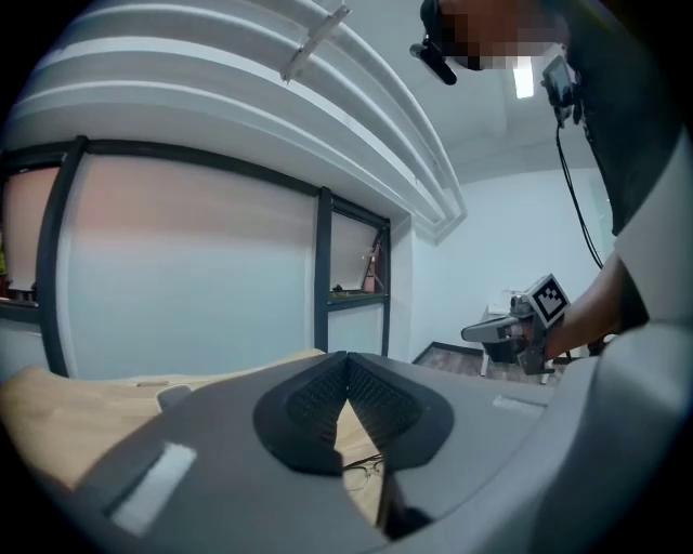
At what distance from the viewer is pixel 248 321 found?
0.869 metres

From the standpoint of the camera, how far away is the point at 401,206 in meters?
1.480

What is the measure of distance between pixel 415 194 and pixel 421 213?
0.506m

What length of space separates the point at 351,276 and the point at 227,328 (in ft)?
3.978

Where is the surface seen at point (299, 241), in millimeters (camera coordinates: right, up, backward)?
(-324, 237, -1118)

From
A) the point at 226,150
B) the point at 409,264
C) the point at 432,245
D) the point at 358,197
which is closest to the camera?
the point at 226,150

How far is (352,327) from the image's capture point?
4.884 feet

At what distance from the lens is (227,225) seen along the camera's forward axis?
0.783 m

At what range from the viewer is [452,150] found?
2.079 m

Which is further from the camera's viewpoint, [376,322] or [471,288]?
[471,288]

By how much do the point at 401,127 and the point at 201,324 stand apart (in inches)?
116.78

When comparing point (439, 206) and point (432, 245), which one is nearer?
point (439, 206)

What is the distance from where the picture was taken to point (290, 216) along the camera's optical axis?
1.065m

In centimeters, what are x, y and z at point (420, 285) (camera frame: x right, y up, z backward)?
(89.9, -12.0, -183.4)

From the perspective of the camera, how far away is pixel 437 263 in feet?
7.707

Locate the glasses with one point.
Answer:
[363,470]

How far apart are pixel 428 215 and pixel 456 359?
6.928ft

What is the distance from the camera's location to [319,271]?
3.751 feet
